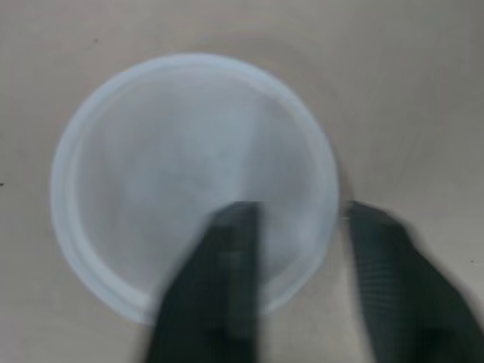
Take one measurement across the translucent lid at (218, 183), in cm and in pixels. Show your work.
Actual size: about 7.5 cm
Edge pixels: (50, 200), (336, 172)
Size in the image = sqrt((336 - 50)^2 + (200 - 172)^2) = 287 px
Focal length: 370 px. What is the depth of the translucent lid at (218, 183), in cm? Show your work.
Depth = focal length * actual size / size in the image = 370 * 7.5 / 287 = 9.7 cm
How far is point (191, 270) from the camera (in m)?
0.068
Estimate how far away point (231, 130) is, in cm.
10.1
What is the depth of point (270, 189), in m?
0.103
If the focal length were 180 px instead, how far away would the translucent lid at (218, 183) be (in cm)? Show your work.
Depth = focal length * actual size / size in the image = 180 * 7.5 / 287 = 4.7 cm
